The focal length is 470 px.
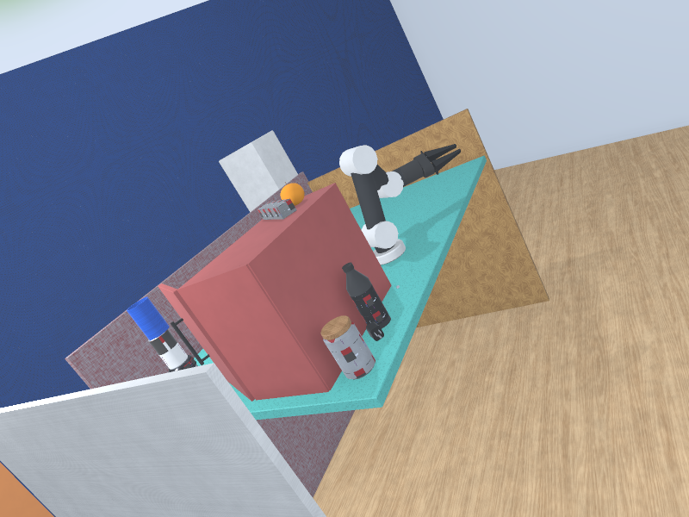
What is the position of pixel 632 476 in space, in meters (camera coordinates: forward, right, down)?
(1.500, 0.918, 0.693)

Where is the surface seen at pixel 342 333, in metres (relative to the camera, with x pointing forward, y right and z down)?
(1.071, -0.005, 0.171)

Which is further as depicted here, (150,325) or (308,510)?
(150,325)

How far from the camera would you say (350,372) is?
1.10m

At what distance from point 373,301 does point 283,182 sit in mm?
1744

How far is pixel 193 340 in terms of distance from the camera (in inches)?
72.04

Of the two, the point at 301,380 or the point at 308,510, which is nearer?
the point at 308,510

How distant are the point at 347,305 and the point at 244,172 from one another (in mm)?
1782

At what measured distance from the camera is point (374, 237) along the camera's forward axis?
162.5 centimetres

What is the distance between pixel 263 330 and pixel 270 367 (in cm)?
11.9

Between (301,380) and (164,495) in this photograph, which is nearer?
(164,495)

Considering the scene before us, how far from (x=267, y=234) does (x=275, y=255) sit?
0.413 ft

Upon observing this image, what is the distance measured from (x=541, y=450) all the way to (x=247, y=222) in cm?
156.3

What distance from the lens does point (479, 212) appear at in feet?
7.92

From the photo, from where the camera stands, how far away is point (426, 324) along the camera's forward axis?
291.3 cm

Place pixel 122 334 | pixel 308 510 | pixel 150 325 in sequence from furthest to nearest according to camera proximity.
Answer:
pixel 122 334, pixel 150 325, pixel 308 510

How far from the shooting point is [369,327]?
1.23 metres

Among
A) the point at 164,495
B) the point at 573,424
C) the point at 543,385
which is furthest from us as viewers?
the point at 543,385

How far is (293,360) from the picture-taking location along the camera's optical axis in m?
1.12

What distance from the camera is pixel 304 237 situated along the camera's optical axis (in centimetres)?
119.6

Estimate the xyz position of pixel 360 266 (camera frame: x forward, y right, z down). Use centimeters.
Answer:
(136.8, 4.6, 2.4)

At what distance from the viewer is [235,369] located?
123.6 centimetres

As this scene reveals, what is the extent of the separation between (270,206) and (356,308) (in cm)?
38.1
